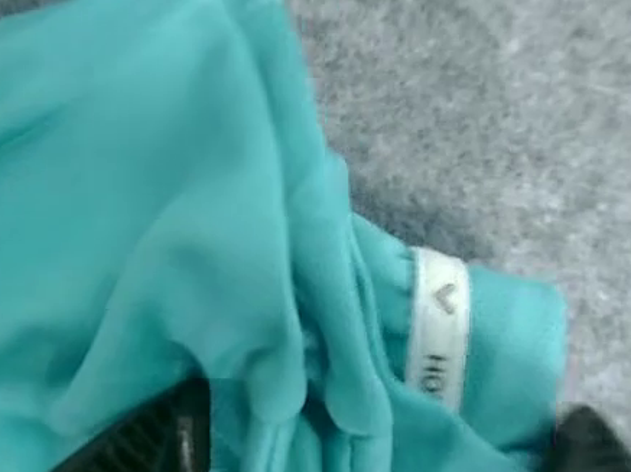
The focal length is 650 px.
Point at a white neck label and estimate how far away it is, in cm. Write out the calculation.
Position in the image: (439, 326)
Endpoints: (412, 328), (469, 331)
Apparent span = sqrt((469 - 412)^2 + (331 - 328)^2) = 57 px
True span: about 1.1 cm
Distance from the camera = focal length * true span / apparent span = 650 * 1.1 / 57 = 12.5 cm
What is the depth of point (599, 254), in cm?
15.1
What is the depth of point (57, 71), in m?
0.122
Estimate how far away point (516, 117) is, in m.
0.149
